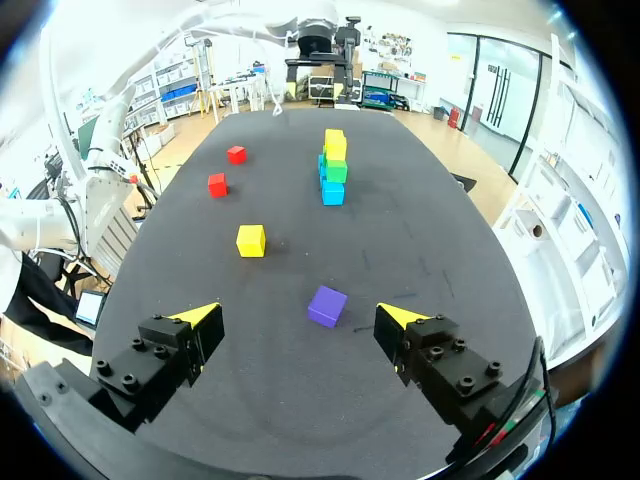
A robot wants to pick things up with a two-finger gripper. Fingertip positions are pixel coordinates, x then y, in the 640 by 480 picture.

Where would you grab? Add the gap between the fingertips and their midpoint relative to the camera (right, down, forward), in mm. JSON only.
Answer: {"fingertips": [[206, 191], [232, 185]], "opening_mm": 52, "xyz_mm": [-162, -82, 361]}

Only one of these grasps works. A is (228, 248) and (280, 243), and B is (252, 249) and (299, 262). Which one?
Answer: A

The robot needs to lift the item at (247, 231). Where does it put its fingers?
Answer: [[234, 245], [272, 246]]

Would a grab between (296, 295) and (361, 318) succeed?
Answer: Yes

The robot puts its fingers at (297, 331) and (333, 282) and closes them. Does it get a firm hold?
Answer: Yes

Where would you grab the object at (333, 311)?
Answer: [[305, 301], [349, 320]]

